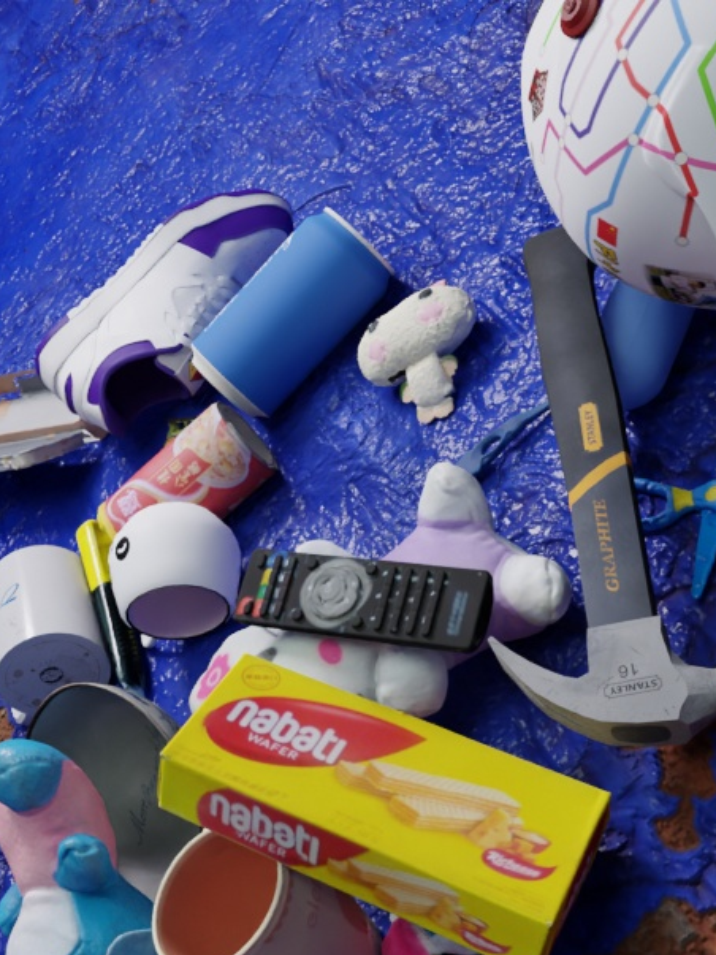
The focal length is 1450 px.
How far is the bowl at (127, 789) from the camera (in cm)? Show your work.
Edge pixels: (59, 687), (176, 855)
True span ≈ 12.7 cm
Span in the image = √((176 - 59)² + (855 - 687)²) = 205 px
Depth = focal length · true span / span in the image = 1450 · 12.7 / 205 = 89.8 cm
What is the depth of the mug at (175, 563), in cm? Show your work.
Edge pixels: (172, 502), (172, 640)
True span ≈ 9.5 cm
Span in the image = 640 - 502 = 138 px
Depth = focal length · true span / span in the image = 1450 · 9.5 / 138 = 99.8 cm
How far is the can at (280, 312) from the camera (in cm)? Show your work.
Edge pixels: (363, 237), (219, 392)
True span ≈ 15.4 cm
Span in the image = √((363 - 219)² + (392 - 237)²) = 212 px
Depth = focal length · true span / span in the image = 1450 · 15.4 / 212 = 105.3 cm
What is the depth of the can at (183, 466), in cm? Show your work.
Edge pixels: (107, 532), (242, 414)
True span ≈ 12.9 cm
Span in the image = √((242 - 107)² + (532 - 414)²) = 179 px
Depth = focal length · true span / span in the image = 1450 · 12.9 / 179 = 104.5 cm
